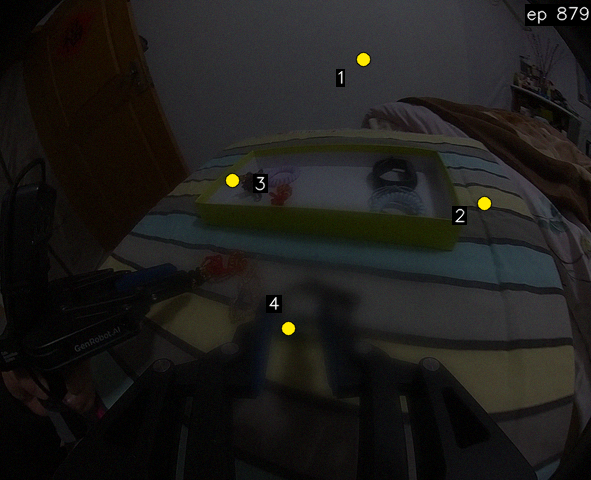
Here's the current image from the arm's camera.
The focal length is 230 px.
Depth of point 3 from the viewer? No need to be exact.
Approximately 31 cm.

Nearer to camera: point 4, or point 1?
Point 4.

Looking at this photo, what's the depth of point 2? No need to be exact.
Approximately 19 cm.

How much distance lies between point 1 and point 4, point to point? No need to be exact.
Approximately 145 cm.

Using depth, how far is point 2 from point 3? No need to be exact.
Approximately 33 cm.

